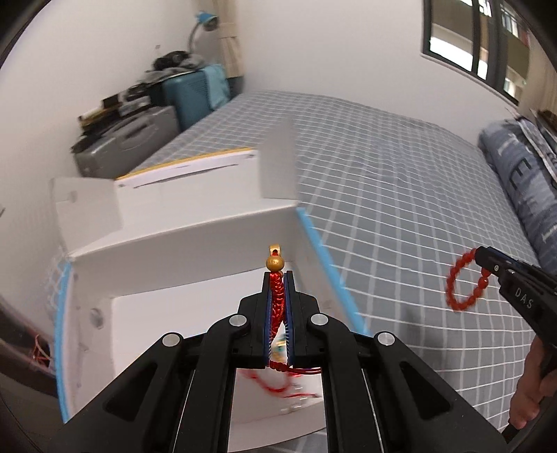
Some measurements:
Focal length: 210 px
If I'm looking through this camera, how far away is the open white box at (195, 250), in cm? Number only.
26.0

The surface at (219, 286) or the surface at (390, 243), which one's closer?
surface at (219, 286)

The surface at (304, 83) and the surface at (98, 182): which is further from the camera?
surface at (304, 83)

